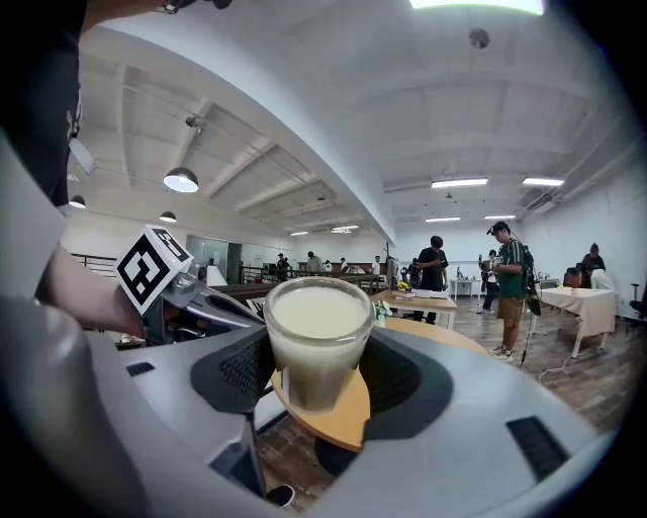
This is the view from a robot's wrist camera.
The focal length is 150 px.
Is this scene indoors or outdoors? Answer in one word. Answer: Indoors
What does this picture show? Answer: A clear cup of pale, milky liquid is held between the dark pads of a gripper in a large room with people in the background.
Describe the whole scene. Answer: In the foreground, a grey gripper with dark pads is around a clear cup holding a whitish liquid, and a cube with a black and white pattern is to the left. Behind it is a spacious room with white walls, ceiling lights and a wood-look floor. Several people are standing or sitting around, and there are tables on the right, one covered with a pale cloth.
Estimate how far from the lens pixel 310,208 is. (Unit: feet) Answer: Approximately 18 feet
